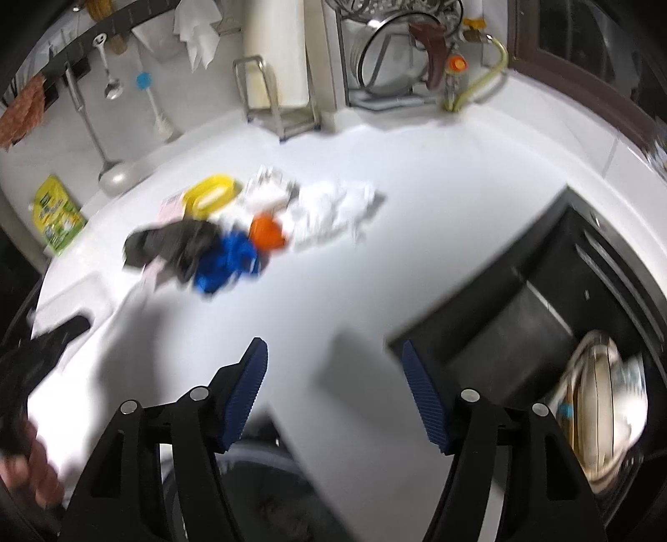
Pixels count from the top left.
Input: Would the claim 'the white tissue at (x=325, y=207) sits to the left of the yellow lid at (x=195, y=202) from the camera's view' be a mistake?
Output: yes
Input: Which direction, left or right, must x grow across the image so that the white tissue gets a smaller x than the dark rag?
Output: left
Input: Would the NumPy slice img[:, :img.shape[1] // 2] include the dark rag?
Output: yes
